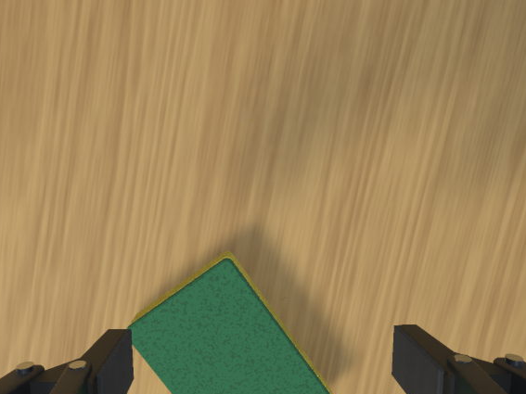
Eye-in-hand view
How far are the tips of the gripper jaws from the sponge? (in metres) Return JSON. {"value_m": 0.072}
How far forward of the tool tip is the spot at pixel (483, 271), along the tool axis? (in metres) Return JSON. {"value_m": 0.088}
In tool terms, how much left/right and up/down until the tool tip points at the spot at pixel (302, 173)? (in metres) Return JSON. Count right and up as positive. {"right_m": 0.029, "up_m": 0.065}
Is the gripper more to the left than the spot at pixel (19, 228) is? Return JSON. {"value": false}
